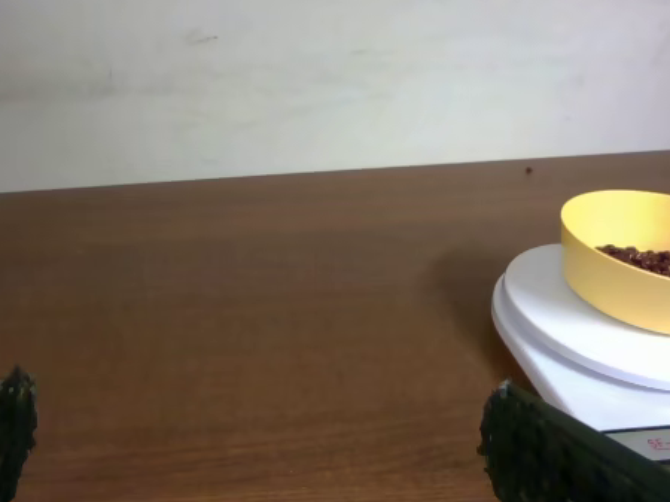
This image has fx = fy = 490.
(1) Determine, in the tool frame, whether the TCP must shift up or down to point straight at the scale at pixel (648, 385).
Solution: Down
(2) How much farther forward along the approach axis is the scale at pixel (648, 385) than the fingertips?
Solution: 13.3 centimetres
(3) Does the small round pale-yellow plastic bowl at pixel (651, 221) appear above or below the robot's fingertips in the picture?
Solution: Above
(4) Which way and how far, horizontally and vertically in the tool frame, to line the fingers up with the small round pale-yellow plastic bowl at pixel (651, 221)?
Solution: 27.2 centimetres right / 6.7 centimetres down
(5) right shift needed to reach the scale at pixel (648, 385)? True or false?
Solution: True
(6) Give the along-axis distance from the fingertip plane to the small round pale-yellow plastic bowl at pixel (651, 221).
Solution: 23.9 centimetres
